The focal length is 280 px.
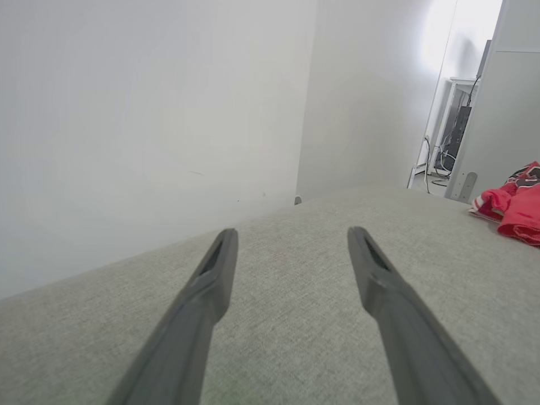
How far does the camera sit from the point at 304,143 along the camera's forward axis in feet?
2.13

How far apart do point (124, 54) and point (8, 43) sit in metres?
0.10

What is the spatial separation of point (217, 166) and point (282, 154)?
163 mm

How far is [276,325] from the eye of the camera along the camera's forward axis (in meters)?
0.17

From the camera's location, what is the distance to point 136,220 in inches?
15.96

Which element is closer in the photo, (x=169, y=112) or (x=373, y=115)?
(x=169, y=112)

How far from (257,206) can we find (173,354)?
0.52 metres

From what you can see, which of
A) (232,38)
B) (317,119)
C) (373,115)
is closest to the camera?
(232,38)

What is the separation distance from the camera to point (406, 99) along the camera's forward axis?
101.0 centimetres

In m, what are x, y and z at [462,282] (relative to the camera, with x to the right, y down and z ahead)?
(0.155, 0.065, 0.211)

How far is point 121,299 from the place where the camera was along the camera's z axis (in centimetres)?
18.9

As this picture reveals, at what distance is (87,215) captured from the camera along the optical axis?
358 millimetres

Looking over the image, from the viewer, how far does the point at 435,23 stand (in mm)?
987

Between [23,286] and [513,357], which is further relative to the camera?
[23,286]

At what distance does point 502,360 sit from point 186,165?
41.6 cm

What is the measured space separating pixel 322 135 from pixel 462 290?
0.55 metres

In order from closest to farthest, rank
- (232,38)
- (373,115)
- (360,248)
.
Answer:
1. (360,248)
2. (232,38)
3. (373,115)

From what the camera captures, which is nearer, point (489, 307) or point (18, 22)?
point (489, 307)

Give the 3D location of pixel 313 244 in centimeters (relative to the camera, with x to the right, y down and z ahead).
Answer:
(4.1, 3.9, 26.2)

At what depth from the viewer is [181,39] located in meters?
0.37

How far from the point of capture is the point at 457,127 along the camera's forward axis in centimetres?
185.6

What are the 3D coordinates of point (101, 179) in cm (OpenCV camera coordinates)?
(-20.8, -3.0, 35.7)

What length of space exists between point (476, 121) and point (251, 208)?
1.21 meters
